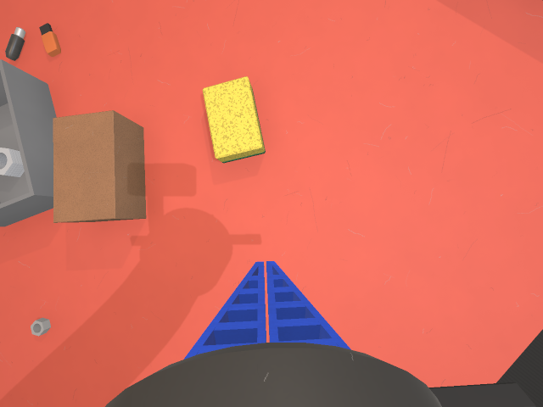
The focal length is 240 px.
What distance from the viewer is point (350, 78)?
31.8 cm

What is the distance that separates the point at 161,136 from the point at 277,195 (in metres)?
0.186

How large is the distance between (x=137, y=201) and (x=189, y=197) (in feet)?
0.220

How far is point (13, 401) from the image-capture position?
13.80 inches

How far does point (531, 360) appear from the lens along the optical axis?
2.881 ft

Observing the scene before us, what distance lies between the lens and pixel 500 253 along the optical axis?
0.933 feet

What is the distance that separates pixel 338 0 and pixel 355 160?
8.54 inches

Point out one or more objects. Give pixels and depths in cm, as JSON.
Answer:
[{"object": "bin", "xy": [31, 142], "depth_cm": 31.8}, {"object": "plug", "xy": [50, 40], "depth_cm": 36.7}, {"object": "nut", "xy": [41, 326], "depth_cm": 34.1}, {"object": "sponge", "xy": [233, 120], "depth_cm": 30.3}, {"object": "box", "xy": [98, 168], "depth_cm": 29.0}]

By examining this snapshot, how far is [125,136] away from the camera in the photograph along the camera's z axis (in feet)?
1.018

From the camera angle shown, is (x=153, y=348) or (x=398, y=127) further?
(x=153, y=348)

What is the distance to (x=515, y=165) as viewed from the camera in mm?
288

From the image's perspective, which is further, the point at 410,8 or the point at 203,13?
the point at 203,13

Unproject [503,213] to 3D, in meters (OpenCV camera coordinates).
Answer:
(0.271, 0.011, 0.286)

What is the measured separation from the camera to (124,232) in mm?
345

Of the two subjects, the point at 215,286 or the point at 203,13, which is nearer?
the point at 215,286

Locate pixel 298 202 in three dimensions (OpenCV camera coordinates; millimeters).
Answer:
(35, -2, 317)

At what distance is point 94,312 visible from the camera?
1.125 feet

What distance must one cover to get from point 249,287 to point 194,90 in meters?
0.328
